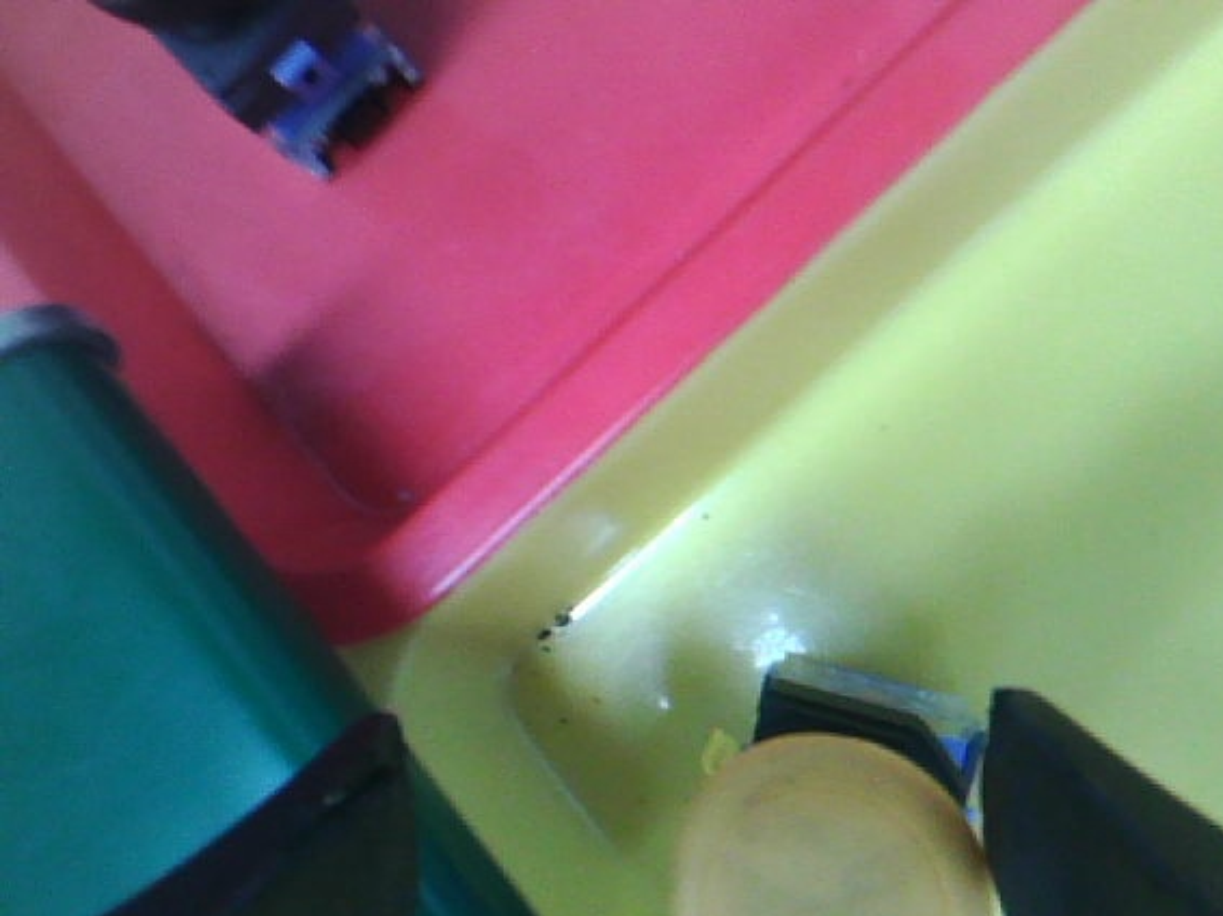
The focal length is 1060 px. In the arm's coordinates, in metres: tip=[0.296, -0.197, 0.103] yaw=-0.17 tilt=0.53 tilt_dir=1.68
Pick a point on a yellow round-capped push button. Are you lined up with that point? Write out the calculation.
Yellow round-capped push button: pixel (835, 882)
Going straight down, the gripper lands at: (713, 784)
Error right in the picture ≈ 0.013 m
Error up in the picture ≈ -0.010 m
Picture right, in the arm's axes = (cos(yaw), sin(yaw)) = (cos(-0.17), sin(-0.17)) = (0.986, -0.169)
Picture up, in the arm's axes = (-sin(yaw), cos(yaw)) = (0.169, 0.986)
Move = error right · picture right + error up · picture up = 0.013 · (0.986, -0.169) + (-0.010) · (0.169, 0.986) = (0.011, -0.012) m
Target = tip + move = (0.296, -0.197) + (0.011, -0.012) = (0.307, -0.209) m
Length of the move = √(0.011² + (-0.012)²) = 0.016 m
Lined up (within 0.02 m)? 0.016 < 0.02, so yes
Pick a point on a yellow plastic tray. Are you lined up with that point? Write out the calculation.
Yellow plastic tray: pixel (1146, 411)
Going straight down, the gripper lands at: (713, 784)
Error right in the picture ≈ 0.067 m
Error up in the picture ≈ 0.055 m
Picture right, in the arm's axes = (cos(yaw), sin(yaw)) = (cos(-0.17), sin(-0.17)) = (0.986, -0.169)
Picture up, in the arm's axes = (-sin(yaw), cos(yaw)) = (0.169, 0.986)
Move = error right · picture right + error up · picture up = 0.067 · (0.986, -0.169) + 0.055 · (0.169, 0.986) = (0.075, 0.043) m
Target = tip + move = (0.296, -0.197) + (0.075, 0.043) = (0.371, -0.154) m
Length of the move = √(0.075² + 0.043²) = 0.086 m
Lined up (within 0.02 m)? 0.086 ≥ 0.02, so no
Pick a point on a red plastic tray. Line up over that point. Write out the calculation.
Red plastic tray: pixel (627, 238)
Going straight down, the gripper lands at: (713, 784)
Error right in the picture ≈ -0.026 m
Error up in the picture ≈ 0.095 m
Picture right, in the arm's axes = (cos(yaw), sin(yaw)) = (cos(-0.17), sin(-0.17)) = (0.986, -0.169)
Picture up, in the arm's axes = (-sin(yaw), cos(yaw)) = (0.169, 0.986)
Move = error right · picture right + error up · picture up = -0.026 · (0.986, -0.169) + 0.095 · (0.169, 0.986) = (-0.010, 0.098) m
Target = tip + move = (0.296, -0.197) + (-0.010, 0.098) = (0.286, -0.099) m
Length of the move = √((-0.010)² + 0.098²) = 0.099 m
Lined up before the move (within 0.02 m)? 0.099 ≥ 0.02, so no
